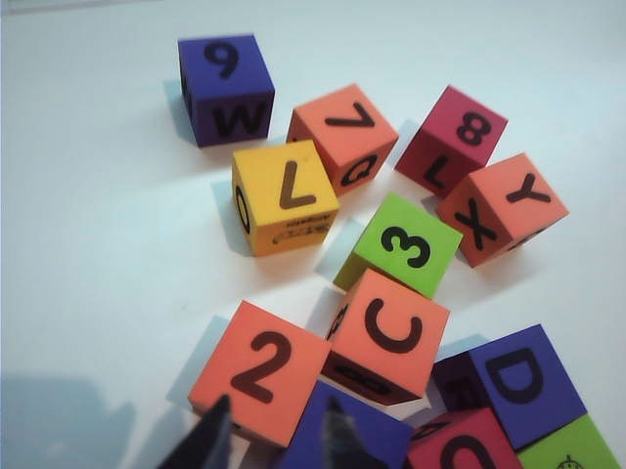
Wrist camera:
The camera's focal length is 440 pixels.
Prompt: sideways move needed to align with the purple block at [227, 87]? [cm]
Response: Left 5.1 centimetres

Prompt: Looking down the gripper's axis, how far ahead of the tips is the lime-green cube at [403, 243]? [cm]
Response: Around 15.5 centimetres

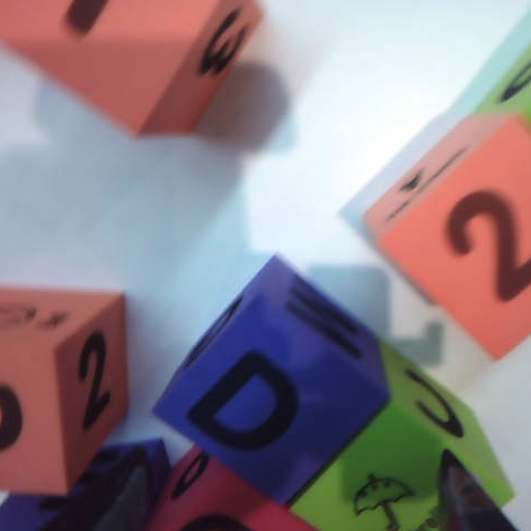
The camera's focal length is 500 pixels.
Prompt: sideways move needed to align with the purple block at [281, 382]? [cm]
Response: Left 0.9 centimetres

Prompt: Looking down the gripper's axis, how far ahead of the tips is the purple block at [281, 382]? [cm]
Response: Around 4.6 centimetres

